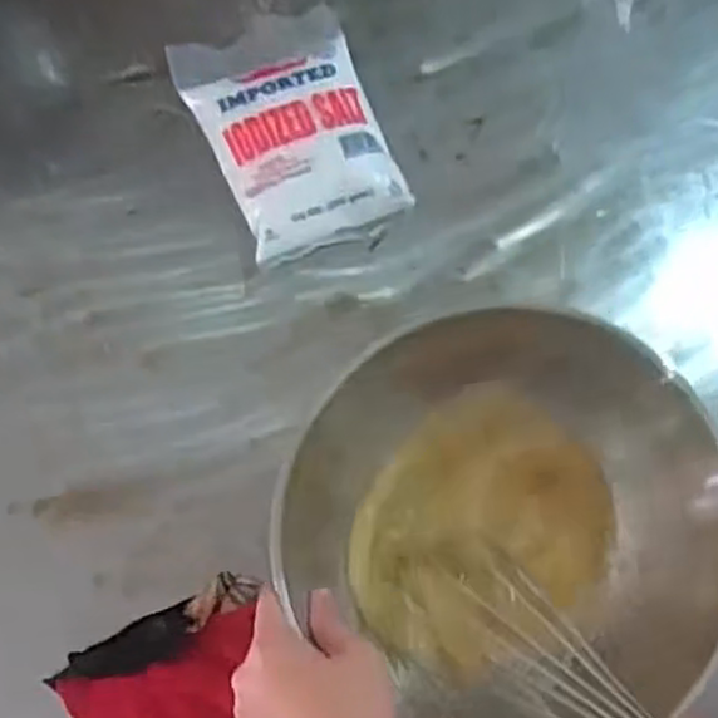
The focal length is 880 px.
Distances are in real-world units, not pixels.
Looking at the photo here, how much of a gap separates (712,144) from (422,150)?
0.194 meters

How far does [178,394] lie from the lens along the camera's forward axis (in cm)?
55.5

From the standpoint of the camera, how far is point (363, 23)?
0.615 meters

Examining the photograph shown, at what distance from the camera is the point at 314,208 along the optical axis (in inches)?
22.31

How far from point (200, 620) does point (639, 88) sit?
17.25 inches

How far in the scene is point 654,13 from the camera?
62.9cm

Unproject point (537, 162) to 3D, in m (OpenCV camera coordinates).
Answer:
(0.117, -0.119, 0.592)

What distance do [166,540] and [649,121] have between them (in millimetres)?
406

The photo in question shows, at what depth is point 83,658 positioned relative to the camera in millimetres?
505

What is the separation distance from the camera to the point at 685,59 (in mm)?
622

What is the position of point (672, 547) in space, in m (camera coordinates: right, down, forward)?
(0.178, 0.106, 0.473)

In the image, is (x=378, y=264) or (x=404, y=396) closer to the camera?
(x=404, y=396)

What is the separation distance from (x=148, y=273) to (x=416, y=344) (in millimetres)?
200

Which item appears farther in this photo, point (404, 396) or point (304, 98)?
point (304, 98)

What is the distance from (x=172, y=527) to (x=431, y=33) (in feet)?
1.137

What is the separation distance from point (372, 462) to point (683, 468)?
171 mm

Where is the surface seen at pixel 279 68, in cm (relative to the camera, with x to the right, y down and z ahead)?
(-4.0, -16.1, 58.9)

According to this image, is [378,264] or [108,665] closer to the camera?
[108,665]

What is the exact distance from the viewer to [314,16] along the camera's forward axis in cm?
61.5

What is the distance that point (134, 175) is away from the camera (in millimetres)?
609

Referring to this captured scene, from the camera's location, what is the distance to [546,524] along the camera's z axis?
52.2 cm
